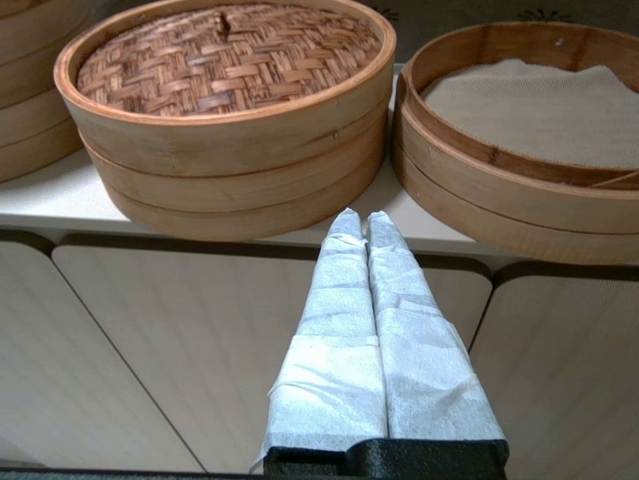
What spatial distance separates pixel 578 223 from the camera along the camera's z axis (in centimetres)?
28.6

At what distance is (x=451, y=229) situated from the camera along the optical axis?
33.7cm

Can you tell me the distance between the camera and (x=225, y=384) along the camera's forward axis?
60.2cm

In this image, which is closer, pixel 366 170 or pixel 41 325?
pixel 366 170

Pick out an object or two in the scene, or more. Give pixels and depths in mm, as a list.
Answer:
- bamboo steamer lid [226, 56]: 348 mm

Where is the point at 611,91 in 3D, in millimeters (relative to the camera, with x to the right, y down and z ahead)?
(262, -134, 384)

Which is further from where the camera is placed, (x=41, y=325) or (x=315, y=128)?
(x=41, y=325)

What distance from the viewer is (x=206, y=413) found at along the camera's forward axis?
69.5cm

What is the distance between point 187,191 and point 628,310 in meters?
0.379

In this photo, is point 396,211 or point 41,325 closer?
point 396,211

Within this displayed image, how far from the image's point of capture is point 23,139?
40.9 centimetres

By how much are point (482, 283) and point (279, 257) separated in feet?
0.576

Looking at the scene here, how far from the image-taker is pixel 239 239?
35.7cm

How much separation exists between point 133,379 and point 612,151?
2.110 ft

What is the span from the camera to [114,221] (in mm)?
381

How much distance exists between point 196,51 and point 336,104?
0.143 meters

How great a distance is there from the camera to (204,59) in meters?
0.347

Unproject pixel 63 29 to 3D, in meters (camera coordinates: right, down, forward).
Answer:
(-0.236, -0.193, 0.401)
